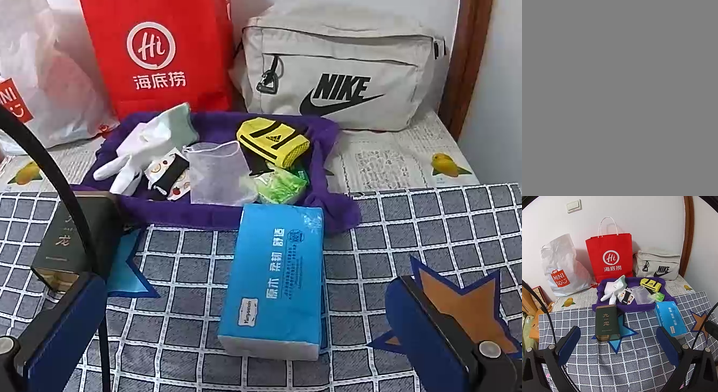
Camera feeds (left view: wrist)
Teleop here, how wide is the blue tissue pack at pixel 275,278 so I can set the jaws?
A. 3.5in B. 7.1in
A
